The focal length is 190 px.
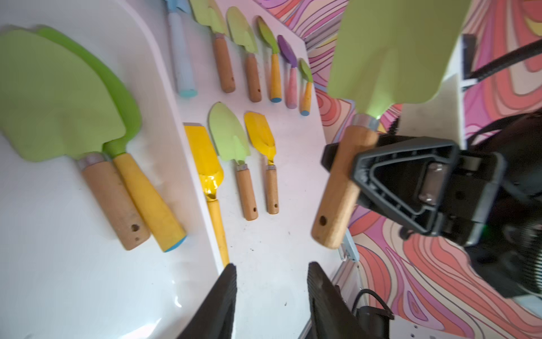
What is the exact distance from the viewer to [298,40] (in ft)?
2.018

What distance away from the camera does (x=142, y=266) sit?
0.646 feet

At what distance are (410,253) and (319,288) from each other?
67.8cm

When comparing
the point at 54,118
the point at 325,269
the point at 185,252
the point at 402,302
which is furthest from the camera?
the point at 402,302

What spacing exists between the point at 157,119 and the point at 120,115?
0.117 ft

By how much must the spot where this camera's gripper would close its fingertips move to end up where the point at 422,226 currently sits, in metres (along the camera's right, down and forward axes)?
(0.116, -0.008, 0.050)

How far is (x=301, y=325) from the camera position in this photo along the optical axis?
0.385 meters

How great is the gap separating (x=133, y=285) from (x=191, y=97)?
0.225 metres

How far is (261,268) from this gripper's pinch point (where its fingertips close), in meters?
0.262

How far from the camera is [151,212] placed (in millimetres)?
183

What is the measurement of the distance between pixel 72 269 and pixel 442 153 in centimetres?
31.0

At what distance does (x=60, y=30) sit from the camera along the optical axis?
16.9 cm

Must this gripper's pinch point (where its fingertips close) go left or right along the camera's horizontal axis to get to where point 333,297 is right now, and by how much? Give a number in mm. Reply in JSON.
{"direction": "right", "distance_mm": 23}

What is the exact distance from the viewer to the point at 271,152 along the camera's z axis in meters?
0.366

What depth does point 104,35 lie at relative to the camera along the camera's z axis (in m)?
0.185

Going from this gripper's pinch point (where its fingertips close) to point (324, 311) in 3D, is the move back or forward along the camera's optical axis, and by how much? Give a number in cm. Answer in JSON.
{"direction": "back", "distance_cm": 2.8}

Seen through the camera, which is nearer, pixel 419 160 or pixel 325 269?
pixel 419 160

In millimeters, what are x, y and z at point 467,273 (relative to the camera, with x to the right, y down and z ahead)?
(523, 268, 504)

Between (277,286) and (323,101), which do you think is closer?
(277,286)

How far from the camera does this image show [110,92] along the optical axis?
186mm

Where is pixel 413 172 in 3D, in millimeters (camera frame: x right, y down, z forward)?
(114, 4, 152)

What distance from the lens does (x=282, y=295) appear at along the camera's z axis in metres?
0.359

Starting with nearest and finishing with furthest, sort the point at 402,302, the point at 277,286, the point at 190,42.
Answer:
the point at 190,42, the point at 277,286, the point at 402,302

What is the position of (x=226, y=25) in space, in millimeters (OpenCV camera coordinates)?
(-84, -247, 352)

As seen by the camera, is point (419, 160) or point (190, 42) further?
point (190, 42)

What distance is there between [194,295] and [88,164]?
164mm

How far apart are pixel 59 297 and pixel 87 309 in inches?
0.91
